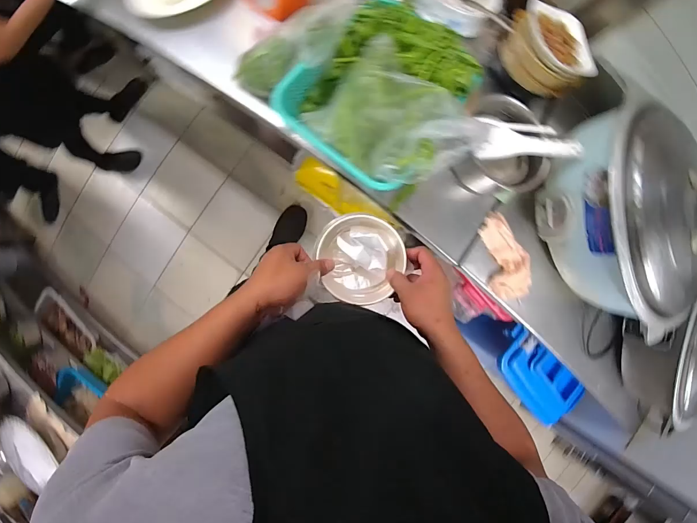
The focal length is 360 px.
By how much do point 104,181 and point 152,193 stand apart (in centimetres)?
26.3

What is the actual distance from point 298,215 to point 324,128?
2.885 feet

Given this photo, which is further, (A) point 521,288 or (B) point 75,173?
(B) point 75,173

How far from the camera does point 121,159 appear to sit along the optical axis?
1.362m

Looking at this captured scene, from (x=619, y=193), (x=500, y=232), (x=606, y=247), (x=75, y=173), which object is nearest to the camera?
(x=619, y=193)

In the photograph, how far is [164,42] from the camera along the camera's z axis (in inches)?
25.21

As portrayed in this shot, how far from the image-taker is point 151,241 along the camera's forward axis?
1386 mm

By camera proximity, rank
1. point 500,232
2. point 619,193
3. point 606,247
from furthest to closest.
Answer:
point 500,232
point 606,247
point 619,193

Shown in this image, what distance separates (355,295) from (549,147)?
452 mm

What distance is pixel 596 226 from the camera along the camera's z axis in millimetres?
506

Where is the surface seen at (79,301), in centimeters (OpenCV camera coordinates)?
(-129.5, 20.1, 134.7)

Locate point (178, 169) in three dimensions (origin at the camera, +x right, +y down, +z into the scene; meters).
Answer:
(-0.757, -0.413, 1.418)

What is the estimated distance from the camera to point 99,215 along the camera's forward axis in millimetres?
1327

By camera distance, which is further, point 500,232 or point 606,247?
point 500,232

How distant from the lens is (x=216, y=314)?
428 millimetres

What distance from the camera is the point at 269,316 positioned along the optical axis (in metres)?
0.486

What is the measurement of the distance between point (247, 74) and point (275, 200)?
89.9 centimetres

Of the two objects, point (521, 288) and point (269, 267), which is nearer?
point (269, 267)

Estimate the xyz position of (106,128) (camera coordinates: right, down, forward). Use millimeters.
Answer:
(-1103, -618, 1263)

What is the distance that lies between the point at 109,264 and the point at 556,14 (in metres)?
1.829

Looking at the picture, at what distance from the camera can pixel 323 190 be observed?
1134mm

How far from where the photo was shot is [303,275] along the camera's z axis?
1.515ft

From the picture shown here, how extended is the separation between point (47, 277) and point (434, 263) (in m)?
1.796
